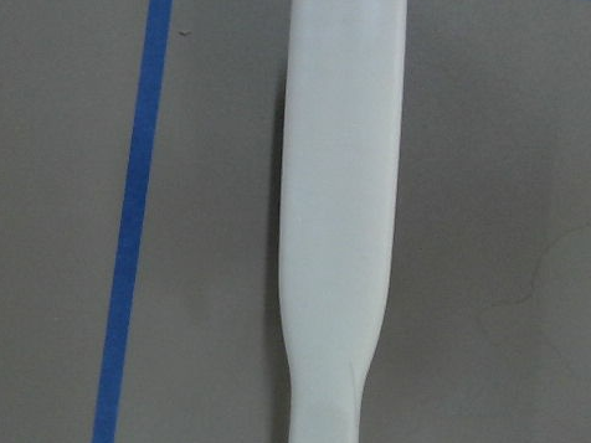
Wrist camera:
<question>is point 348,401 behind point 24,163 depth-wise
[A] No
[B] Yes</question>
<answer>[A]</answer>
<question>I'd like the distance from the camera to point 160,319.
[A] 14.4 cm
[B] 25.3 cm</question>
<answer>[B]</answer>
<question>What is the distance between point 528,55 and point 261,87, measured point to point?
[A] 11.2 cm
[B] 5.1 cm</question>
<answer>[A]</answer>
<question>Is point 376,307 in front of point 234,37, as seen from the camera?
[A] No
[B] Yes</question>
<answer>[B]</answer>
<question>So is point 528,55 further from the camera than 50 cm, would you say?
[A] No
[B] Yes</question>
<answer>[A]</answer>
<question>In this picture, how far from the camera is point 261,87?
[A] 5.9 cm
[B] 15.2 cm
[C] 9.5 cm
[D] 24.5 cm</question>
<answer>[D]</answer>
